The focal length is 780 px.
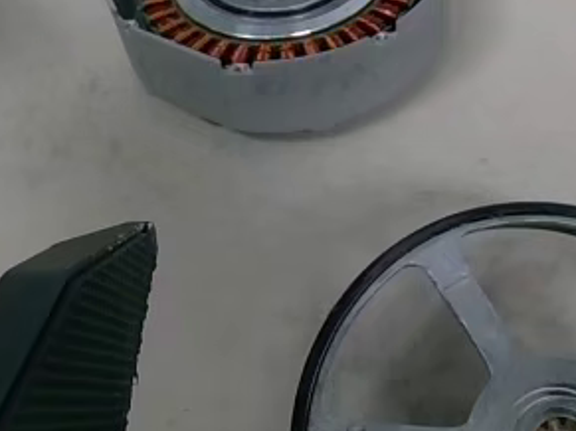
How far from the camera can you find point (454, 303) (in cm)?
13.6

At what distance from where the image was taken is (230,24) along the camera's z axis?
0.199m

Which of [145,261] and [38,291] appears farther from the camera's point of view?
[145,261]

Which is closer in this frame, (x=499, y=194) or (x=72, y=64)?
(x=499, y=194)

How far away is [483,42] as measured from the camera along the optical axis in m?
0.217

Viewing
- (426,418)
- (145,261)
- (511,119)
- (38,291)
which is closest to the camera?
(38,291)

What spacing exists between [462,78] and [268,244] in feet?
0.238

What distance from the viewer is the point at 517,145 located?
0.194 meters

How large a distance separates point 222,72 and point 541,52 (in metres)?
0.090

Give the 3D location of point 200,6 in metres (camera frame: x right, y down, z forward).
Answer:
(-0.022, -0.055, 0.204)

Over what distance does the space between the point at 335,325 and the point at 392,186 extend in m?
0.063

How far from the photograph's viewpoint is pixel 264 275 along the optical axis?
18.0cm

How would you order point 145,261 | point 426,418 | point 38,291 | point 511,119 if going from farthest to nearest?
point 511,119
point 426,418
point 145,261
point 38,291

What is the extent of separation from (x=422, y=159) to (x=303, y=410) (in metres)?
0.084

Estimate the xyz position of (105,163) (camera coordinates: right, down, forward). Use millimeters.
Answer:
(-47, -14, 207)

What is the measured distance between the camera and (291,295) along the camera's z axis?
0.177 m

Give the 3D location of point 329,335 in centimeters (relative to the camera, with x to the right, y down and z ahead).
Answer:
(0.7, 2.0, 13.6)

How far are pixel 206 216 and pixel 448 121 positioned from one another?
67 mm

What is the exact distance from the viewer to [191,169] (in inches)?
7.98

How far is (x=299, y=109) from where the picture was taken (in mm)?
191

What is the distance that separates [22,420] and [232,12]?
0.503ft

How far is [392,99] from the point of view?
8.22 inches
